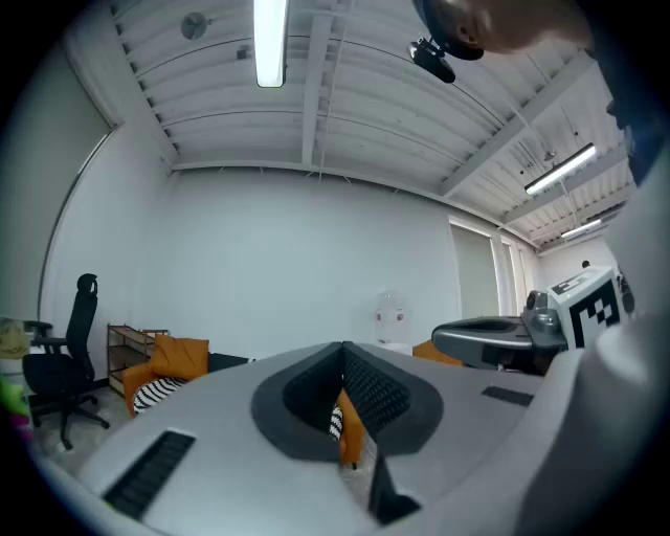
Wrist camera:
The spot at pixel (464, 257) lies at roughly 1.97 m from the camera.
The camera sees the spot at pixel (285, 170) at a depth of 1.69 m.
The spot at pixel (240, 295) sits 1.29 m from the camera.
Seen from the camera, the spot at pixel (333, 261) lies at a depth of 1.52 m.
Between the spot at pixel (266, 237) and the spot at pixel (374, 174), the one that comes first in depth is the spot at pixel (266, 237).
